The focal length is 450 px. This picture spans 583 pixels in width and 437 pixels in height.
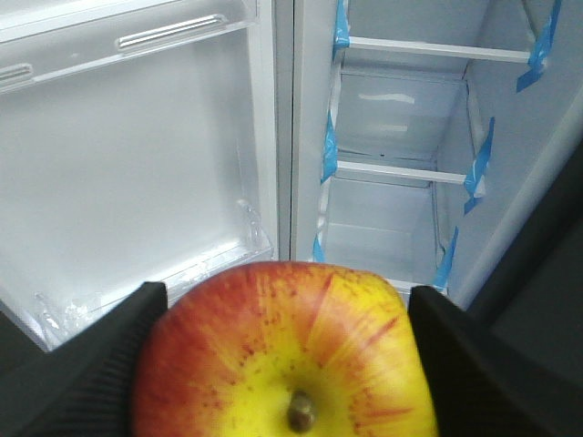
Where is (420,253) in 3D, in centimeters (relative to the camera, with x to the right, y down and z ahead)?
(35.6, 13.6, 123.8)

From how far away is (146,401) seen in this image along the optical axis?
3.48 inches

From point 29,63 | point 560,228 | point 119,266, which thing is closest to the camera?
point 29,63

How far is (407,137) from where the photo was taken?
122.7 centimetres

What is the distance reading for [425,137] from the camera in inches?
47.81

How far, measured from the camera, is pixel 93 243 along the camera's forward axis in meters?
0.521

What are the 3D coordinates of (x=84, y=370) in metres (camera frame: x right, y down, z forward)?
(-0.035, 0.028, 0.077)

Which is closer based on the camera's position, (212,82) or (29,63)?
(29,63)

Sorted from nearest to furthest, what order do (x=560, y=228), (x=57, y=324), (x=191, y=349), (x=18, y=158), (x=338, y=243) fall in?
(x=191, y=349) → (x=18, y=158) → (x=57, y=324) → (x=560, y=228) → (x=338, y=243)

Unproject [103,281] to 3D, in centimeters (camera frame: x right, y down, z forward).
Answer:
(-23.5, 9.8, 57.0)

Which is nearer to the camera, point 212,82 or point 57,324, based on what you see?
point 212,82

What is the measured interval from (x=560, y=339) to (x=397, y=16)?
71.8 centimetres

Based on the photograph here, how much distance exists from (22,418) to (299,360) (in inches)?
1.86

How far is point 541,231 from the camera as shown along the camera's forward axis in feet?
2.212

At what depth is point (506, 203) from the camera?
0.728 meters

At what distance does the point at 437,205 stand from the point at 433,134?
0.197m

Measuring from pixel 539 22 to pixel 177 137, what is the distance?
57.7 centimetres

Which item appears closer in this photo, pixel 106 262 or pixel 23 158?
pixel 23 158

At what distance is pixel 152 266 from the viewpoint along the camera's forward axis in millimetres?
602

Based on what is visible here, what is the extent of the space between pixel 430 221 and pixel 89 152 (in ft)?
3.063

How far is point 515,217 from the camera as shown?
0.721 m

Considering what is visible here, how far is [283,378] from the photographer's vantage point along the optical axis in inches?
3.51

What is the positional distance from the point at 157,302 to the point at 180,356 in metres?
0.023
